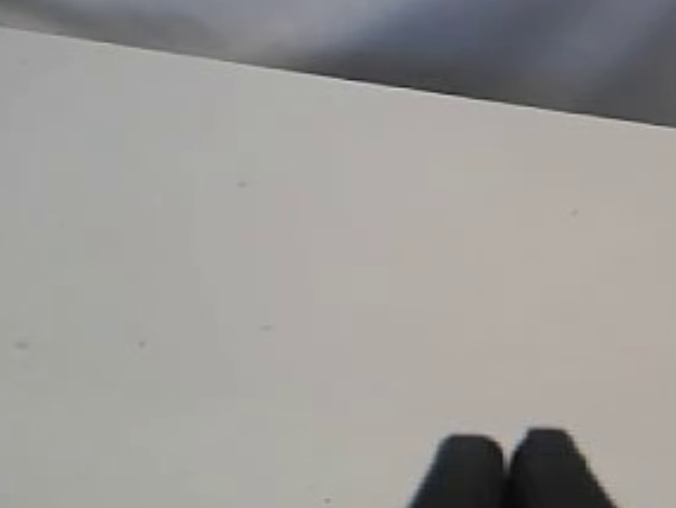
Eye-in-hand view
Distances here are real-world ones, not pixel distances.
The estimated distance from the point at (x=530, y=354) to the point at (x=338, y=468) is 10.7 cm.
The estimated distance from the point at (x=107, y=295) to the point at (x=587, y=399) is 19.8 cm.
The estimated distance from the point at (x=292, y=487) to the point at (x=352, y=385) is 6.1 cm.
